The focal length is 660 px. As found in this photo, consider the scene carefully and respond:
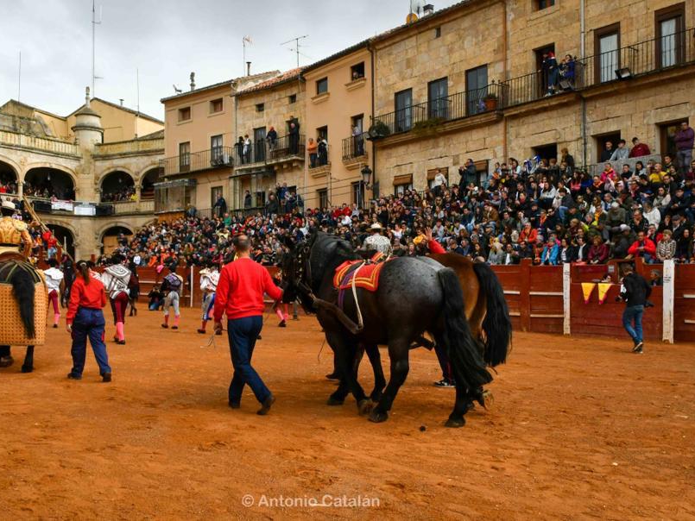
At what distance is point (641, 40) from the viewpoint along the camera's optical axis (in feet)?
68.2

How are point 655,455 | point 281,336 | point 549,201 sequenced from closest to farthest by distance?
point 655,455 < point 281,336 < point 549,201

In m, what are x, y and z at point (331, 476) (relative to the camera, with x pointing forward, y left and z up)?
(4.63, 0.11, -1.51)

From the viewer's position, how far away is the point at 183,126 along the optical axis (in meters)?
42.0

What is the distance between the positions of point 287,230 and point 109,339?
47.7 ft

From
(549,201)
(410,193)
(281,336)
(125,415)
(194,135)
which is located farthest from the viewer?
(194,135)

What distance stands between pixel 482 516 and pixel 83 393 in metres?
5.18

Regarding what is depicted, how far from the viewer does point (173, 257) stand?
96.5ft

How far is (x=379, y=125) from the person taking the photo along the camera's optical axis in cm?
2890

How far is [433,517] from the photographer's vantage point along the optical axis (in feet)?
12.9

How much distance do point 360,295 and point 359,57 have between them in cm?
2604

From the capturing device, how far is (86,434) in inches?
220

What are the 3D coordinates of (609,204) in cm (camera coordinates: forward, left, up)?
(1666, -641, 139)

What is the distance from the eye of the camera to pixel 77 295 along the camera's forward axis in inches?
337

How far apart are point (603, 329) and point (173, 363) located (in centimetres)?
969

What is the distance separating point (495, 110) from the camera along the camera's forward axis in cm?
2418

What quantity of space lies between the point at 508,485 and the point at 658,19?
1994 centimetres

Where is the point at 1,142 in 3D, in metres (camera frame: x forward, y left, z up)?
(44.43, 23.79, 8.10)

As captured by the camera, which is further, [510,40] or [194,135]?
[194,135]

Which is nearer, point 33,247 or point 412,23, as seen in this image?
point 33,247

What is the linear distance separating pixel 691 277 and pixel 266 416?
1074 cm

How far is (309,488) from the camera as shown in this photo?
4.36 m
